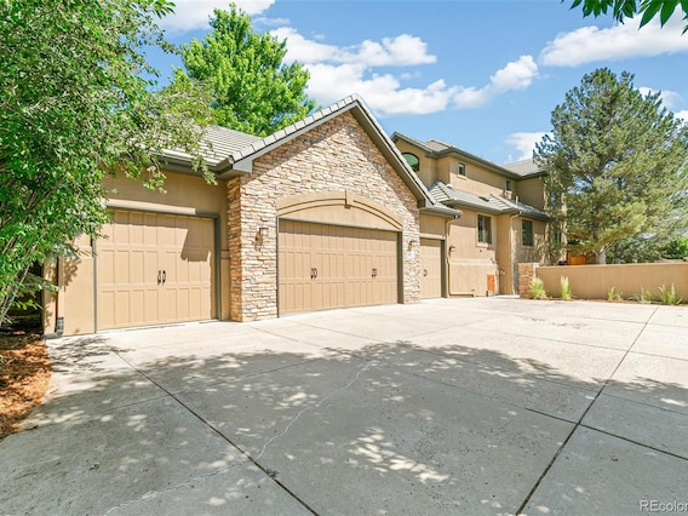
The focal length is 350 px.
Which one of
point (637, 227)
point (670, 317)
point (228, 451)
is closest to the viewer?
point (228, 451)

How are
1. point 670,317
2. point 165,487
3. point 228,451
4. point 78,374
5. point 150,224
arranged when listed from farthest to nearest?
point 670,317 → point 150,224 → point 78,374 → point 228,451 → point 165,487

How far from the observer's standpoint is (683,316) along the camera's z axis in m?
9.02

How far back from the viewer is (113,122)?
3.43 meters

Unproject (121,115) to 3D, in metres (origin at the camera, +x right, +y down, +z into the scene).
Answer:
(-2.22, -1.42, 3.45)

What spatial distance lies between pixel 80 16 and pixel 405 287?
1077cm

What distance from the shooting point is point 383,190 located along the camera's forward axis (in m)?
11.7

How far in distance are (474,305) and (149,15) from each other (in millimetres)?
11050

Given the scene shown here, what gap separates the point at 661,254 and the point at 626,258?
58.1 inches

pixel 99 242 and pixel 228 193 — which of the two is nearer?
pixel 99 242

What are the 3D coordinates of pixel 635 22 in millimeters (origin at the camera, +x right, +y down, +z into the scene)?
(2313, -1876, 2917)

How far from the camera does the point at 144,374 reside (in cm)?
440

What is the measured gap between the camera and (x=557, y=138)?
18.7m

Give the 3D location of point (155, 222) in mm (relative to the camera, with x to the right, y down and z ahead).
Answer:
(-4139, -784, 7621)

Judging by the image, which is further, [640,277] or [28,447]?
[640,277]

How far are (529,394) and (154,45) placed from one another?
20.2 feet

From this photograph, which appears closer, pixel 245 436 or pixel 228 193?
pixel 245 436

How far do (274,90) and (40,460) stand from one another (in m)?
24.7

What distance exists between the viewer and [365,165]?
11206 millimetres

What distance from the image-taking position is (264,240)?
343 inches

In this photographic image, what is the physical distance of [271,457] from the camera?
2.55 meters

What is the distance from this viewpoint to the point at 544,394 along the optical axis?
383cm

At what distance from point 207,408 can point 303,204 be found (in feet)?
22.5
